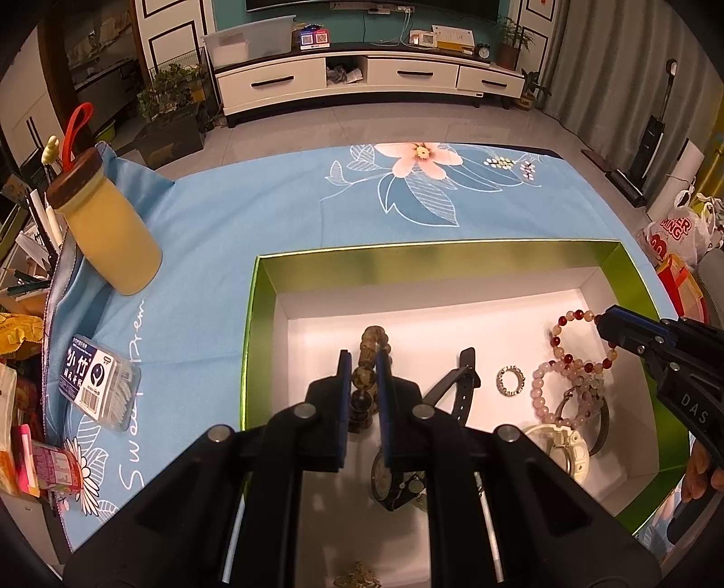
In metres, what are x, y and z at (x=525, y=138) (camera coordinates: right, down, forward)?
(1.052, -0.958, 1.380)

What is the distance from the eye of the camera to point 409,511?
0.125 m

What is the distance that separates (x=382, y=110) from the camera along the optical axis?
1.415m

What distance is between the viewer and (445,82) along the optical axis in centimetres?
136.0

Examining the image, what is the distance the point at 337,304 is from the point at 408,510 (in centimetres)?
14.2

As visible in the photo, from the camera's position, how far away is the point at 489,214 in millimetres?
266

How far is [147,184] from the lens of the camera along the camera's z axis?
0.795 ft

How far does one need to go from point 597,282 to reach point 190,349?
350mm

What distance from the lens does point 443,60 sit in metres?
1.227

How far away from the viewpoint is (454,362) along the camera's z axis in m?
0.179

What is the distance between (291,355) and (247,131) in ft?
5.072

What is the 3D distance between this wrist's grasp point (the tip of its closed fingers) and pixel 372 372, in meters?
0.009

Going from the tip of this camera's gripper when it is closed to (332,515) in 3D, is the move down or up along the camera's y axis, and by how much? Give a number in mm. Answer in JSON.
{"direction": "down", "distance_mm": 101}

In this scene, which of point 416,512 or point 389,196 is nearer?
point 416,512

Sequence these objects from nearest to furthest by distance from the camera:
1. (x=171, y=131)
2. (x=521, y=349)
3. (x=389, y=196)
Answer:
(x=521, y=349)
(x=389, y=196)
(x=171, y=131)

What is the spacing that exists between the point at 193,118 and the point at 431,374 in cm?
157.1

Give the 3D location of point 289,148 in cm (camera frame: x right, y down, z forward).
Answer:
(-34.0, -65.2, 116.3)

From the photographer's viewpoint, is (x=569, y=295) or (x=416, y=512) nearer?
(x=416, y=512)

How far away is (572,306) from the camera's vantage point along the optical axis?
0.661 ft

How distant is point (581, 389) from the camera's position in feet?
0.509

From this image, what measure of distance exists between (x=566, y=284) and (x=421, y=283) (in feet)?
0.488

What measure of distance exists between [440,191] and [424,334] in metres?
0.172

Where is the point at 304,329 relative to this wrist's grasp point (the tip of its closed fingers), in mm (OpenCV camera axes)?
(-40, -5, 59)

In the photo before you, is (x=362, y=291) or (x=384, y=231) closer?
(x=362, y=291)

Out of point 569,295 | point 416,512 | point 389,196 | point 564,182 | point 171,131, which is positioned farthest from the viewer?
point 171,131

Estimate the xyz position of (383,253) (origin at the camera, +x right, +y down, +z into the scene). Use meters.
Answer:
(0.011, -0.017, 0.143)

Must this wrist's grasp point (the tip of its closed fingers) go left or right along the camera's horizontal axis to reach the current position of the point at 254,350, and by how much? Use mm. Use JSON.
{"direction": "left", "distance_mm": 48}
